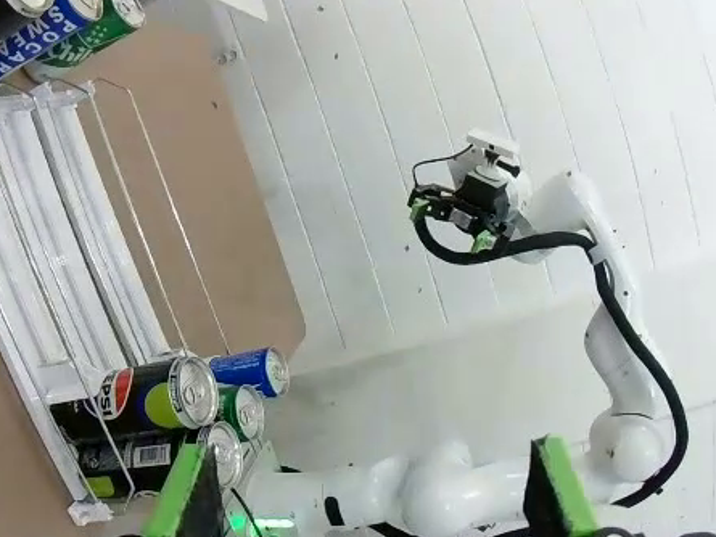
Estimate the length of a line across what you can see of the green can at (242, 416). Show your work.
Real span ≈ 4.7 cm
Opposite edges: (242, 386), (242, 439)
Span in pixels = 439 − 386 = 53 px
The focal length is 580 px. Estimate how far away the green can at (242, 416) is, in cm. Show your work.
Depth = focal length × real span ÷ span in pixels = 580 × 4.7 ÷ 53 = 51.4 cm
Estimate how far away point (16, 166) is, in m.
0.489
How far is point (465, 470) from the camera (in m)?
0.842
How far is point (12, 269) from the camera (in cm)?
45.8
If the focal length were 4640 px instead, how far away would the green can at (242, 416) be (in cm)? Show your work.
Depth = focal length × real span ÷ span in pixels = 4640 × 4.7 ÷ 53 = 411.5 cm
